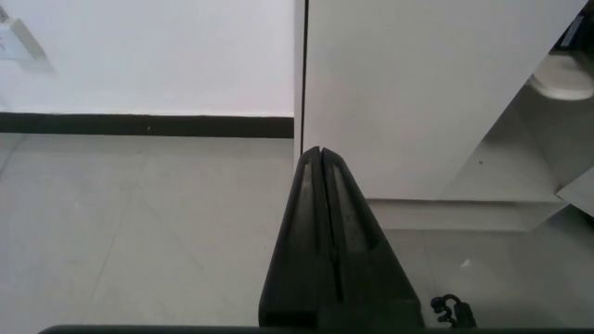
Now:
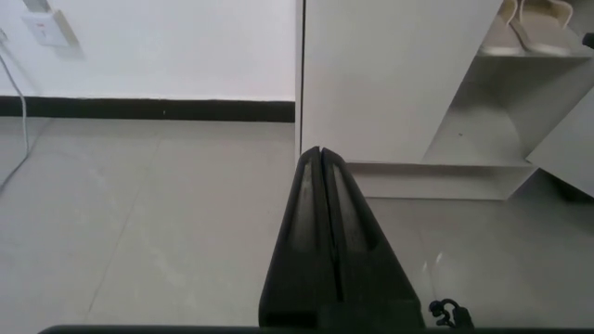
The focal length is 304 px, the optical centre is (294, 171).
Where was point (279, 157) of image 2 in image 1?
[277, 181]
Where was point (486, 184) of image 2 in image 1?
[507, 213]
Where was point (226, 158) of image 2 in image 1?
[218, 182]
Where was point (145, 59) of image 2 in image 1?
[123, 73]
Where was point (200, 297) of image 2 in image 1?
out of view
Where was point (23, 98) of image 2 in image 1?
out of view
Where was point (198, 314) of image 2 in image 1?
out of view
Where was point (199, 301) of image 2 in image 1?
out of view
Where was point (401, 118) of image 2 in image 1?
[419, 157]
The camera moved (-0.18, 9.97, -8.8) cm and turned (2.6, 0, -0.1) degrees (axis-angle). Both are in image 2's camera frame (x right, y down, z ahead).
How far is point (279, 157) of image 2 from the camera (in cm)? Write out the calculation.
Match in image 1: (277, 181)
Lens distortion: small
Without the rotation = (277, 181) rotated by (-2.6, 0, 0.1) degrees = (277, 195)
Parallax in y = 195 − 157 = 38 px
Pixels from centre = 195 − 171 = 24 px
Depth = (focal length × move down − pixels from centre × move ahead) ÷ parallax = (304 × 9.97 − 24 × (-8.8)) ÷ 38 = (3030.88 − (-211.2)) ÷ 38 = 3242.08 ÷ 38 = 85.3 cm
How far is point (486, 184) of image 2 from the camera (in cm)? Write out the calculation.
Match in image 1: (507, 213)
Lens distortion: small
Without the rotation = (507, 213) rotated by (-2.6, 0, 0.1) degrees = (508, 228)
Parallax in y = 228 − 184 = 44 px
Pixels from centre = 228 − 171 = 57 px
Depth = (focal length × move down − pixels from centre × move ahead) ÷ parallax = (304 × 9.97 − 57 × (-8.8)) ÷ 44 = (3030.88 − (-501.6)) ÷ 44 = 3532.48 ÷ 44 = 80.3 cm
